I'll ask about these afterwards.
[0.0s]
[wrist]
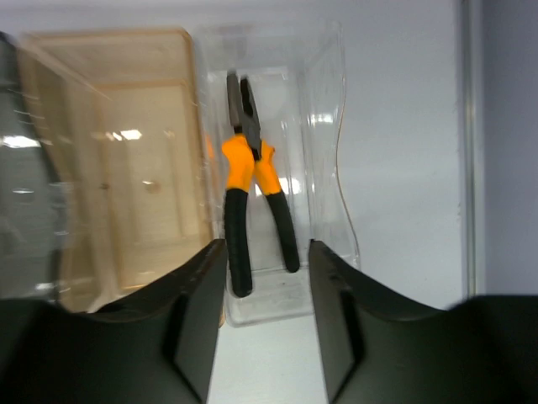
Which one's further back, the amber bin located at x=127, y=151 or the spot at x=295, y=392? spot at x=295, y=392
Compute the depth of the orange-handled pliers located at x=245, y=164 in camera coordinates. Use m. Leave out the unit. 0.189
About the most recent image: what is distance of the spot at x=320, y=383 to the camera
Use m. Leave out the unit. 0.265
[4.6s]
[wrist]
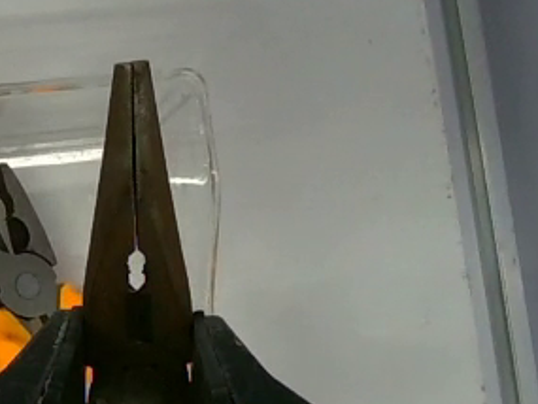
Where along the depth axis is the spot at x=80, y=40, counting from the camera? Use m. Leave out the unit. 0.264
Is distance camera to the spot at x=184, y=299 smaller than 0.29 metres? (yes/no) Yes
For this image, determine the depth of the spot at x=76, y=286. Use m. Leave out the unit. 0.249
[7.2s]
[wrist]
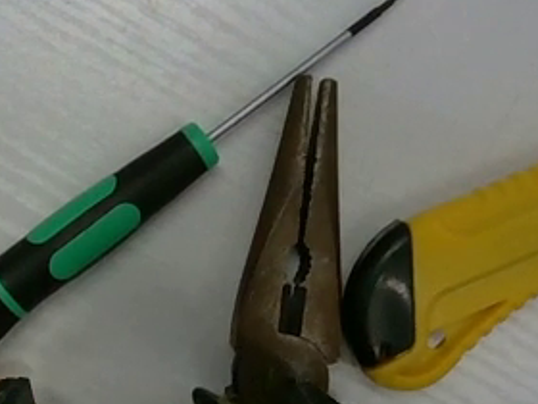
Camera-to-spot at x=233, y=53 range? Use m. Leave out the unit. 0.157
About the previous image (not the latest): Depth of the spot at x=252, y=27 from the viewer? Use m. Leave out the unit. 0.290
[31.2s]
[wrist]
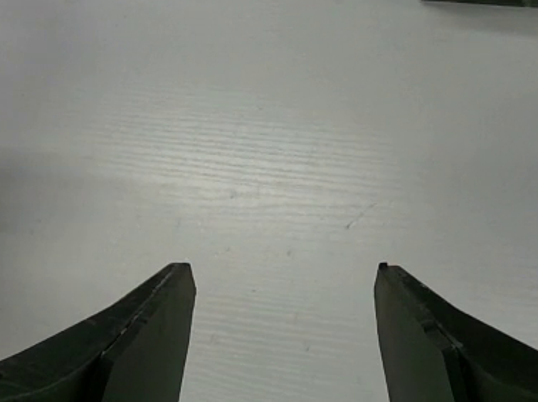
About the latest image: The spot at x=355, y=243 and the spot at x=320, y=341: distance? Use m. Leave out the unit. 0.055
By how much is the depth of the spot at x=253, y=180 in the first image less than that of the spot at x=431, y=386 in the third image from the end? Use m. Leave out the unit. 0.065
